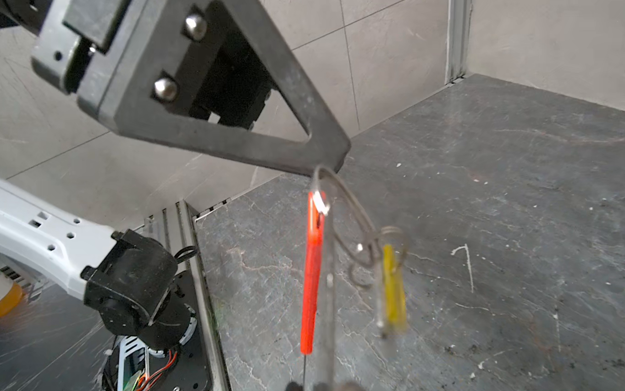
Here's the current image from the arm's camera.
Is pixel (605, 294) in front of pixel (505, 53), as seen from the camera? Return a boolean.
True
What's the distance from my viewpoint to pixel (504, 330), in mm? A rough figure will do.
309 millimeters
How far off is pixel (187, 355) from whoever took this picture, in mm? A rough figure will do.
370 millimeters
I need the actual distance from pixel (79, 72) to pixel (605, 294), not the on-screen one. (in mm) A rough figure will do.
451 millimeters
